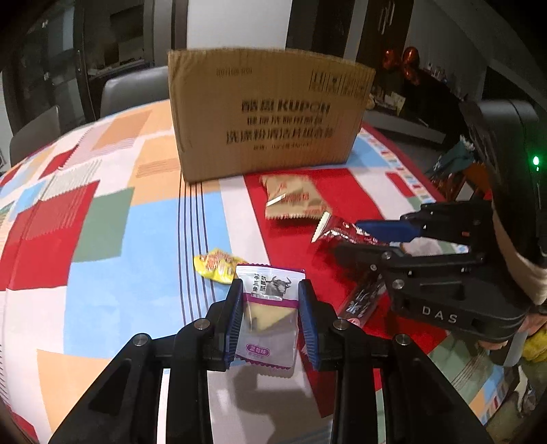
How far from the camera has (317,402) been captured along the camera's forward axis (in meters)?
0.113

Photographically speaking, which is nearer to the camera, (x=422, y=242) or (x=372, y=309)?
(x=372, y=309)

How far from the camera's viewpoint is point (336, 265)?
0.188 m

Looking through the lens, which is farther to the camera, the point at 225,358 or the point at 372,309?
the point at 372,309

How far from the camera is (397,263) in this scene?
10.5cm

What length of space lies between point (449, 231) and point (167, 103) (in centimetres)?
61.0

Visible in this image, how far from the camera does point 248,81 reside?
0.157 meters

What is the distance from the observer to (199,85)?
14.4 centimetres

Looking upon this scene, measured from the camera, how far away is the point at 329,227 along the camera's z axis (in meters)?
0.166

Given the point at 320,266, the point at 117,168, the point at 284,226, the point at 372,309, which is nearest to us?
the point at 372,309

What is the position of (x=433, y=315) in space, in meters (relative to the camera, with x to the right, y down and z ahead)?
(0.074, 0.038, 0.069)

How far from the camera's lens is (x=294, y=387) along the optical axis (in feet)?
0.394

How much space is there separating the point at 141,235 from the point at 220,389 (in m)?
0.160

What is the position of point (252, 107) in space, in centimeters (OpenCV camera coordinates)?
(-1.8, -12.4, 18.1)

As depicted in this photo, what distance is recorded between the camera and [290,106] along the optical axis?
192mm

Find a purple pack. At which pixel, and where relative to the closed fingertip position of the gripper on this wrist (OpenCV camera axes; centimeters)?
(268, 316), offset (-0.1, 1.1, -2.3)

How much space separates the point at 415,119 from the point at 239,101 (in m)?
3.122

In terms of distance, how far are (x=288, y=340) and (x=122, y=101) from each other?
0.738 metres
